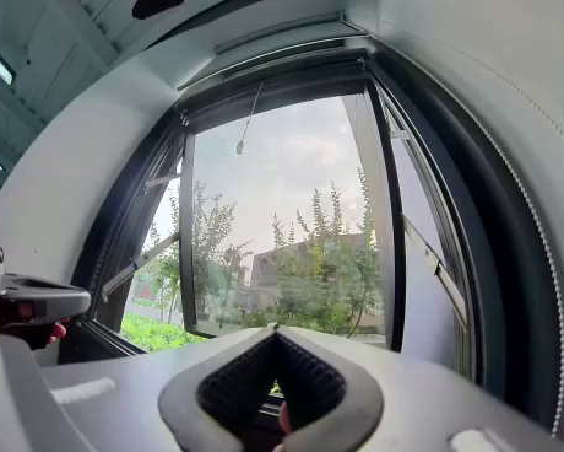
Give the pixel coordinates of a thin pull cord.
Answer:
[247, 119]

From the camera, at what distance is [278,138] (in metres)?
0.58

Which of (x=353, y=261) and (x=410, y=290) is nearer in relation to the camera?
(x=410, y=290)

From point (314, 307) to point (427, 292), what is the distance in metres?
0.29

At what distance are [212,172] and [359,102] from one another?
54.7 centimetres

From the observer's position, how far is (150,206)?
51.6 centimetres

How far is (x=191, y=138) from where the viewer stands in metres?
0.66

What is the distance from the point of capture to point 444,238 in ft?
0.83

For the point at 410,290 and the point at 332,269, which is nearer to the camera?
the point at 410,290

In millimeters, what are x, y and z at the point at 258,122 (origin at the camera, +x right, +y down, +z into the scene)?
(-82, -364, 609)

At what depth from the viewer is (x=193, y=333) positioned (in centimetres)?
55.7

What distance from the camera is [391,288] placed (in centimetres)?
40.8

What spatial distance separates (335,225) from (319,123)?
324 millimetres

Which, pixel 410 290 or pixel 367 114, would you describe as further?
pixel 367 114

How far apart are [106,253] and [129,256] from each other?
3.23 inches

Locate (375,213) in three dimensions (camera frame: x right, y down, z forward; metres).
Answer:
(0.253, -0.036, 0.477)

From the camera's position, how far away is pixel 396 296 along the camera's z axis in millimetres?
394

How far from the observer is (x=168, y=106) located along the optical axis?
0.59 m
